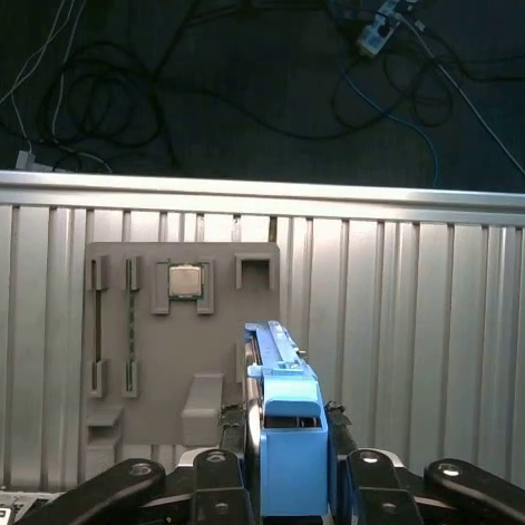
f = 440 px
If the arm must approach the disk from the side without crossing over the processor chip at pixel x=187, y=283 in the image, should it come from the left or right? right
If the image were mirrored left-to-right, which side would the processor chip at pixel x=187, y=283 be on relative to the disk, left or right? right
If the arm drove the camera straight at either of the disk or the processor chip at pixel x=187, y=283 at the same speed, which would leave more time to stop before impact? the processor chip
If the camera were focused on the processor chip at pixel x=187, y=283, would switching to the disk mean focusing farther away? no
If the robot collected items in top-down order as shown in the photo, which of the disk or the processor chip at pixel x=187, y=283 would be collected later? the disk
